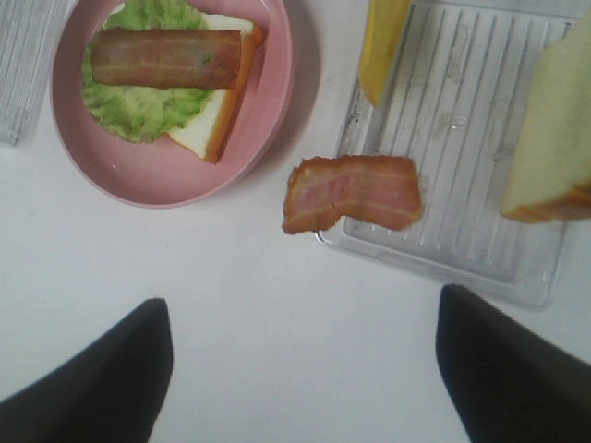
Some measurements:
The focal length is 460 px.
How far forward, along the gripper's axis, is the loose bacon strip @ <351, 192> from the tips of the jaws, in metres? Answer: 0.190
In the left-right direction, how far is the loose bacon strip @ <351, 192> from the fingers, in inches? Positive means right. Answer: +1.6
